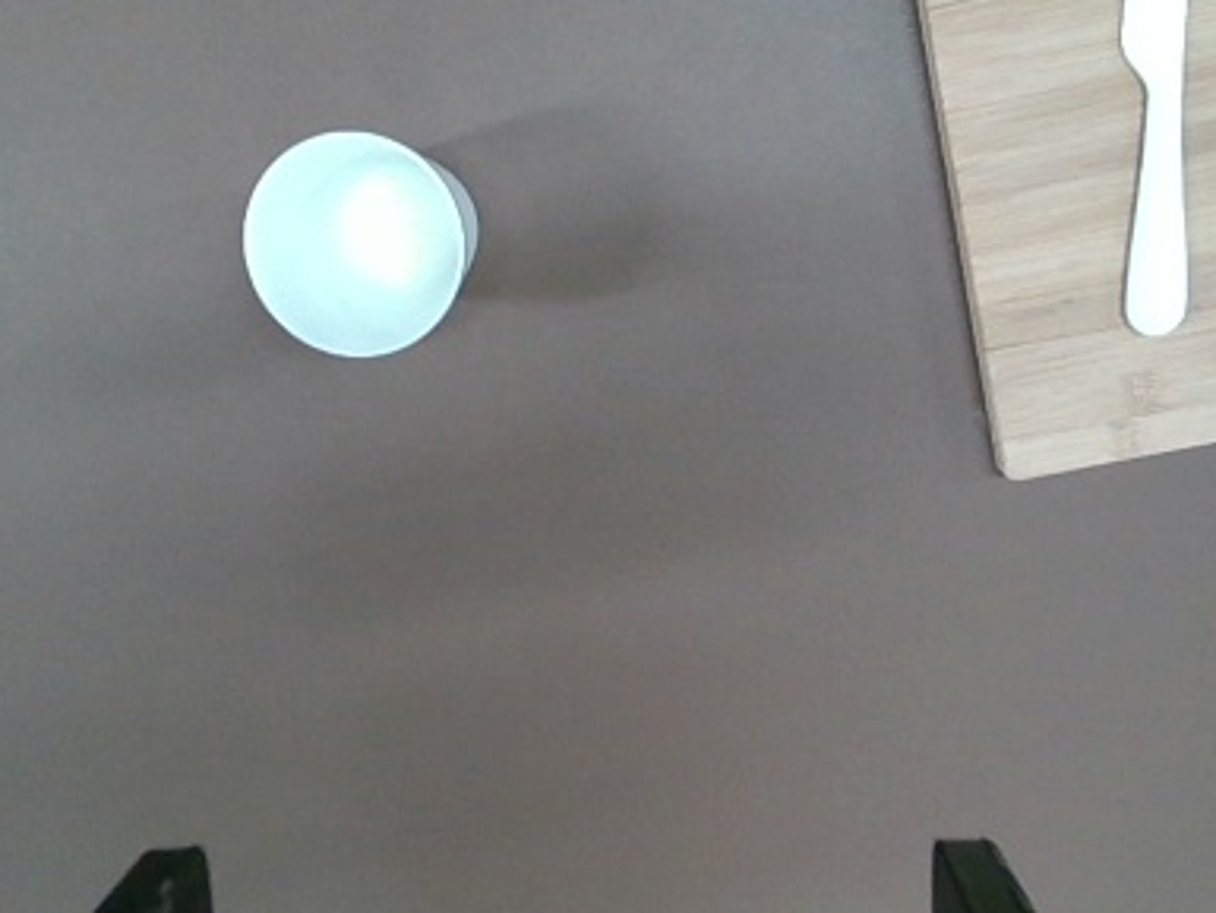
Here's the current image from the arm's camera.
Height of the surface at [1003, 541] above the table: 0 centimetres
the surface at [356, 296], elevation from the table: 5 centimetres
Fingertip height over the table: 34 centimetres
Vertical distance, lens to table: 49 centimetres
